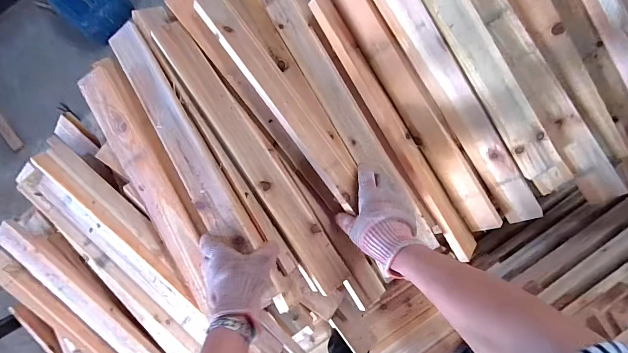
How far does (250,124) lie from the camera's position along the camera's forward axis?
1.784ft

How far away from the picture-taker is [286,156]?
560 millimetres

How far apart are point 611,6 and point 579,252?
1.226ft

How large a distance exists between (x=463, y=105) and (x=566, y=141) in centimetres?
17.7

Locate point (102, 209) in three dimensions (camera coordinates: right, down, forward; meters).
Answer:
(-0.344, 0.054, 0.549)

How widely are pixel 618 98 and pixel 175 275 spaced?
743 millimetres

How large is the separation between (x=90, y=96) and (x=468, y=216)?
66.3cm

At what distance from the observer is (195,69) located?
0.546 metres

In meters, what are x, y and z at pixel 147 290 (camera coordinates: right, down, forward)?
(-0.283, 0.193, 0.574)

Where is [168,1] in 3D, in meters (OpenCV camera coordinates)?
(-0.235, -0.284, 0.546)

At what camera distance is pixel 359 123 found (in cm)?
56.9

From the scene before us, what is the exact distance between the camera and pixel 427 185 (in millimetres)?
577

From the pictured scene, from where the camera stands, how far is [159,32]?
0.544m

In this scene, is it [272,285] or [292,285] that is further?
[292,285]

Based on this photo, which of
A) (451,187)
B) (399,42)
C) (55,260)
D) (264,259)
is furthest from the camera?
(55,260)

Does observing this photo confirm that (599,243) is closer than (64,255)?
Yes

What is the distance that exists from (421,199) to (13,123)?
2.081 m

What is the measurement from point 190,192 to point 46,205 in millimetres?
291

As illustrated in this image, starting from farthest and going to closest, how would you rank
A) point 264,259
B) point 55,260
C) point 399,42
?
1. point 55,260
2. point 399,42
3. point 264,259

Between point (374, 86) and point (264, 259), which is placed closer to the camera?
point (264, 259)

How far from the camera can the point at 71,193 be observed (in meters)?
0.547

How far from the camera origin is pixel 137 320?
0.628m

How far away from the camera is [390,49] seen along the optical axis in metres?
0.539
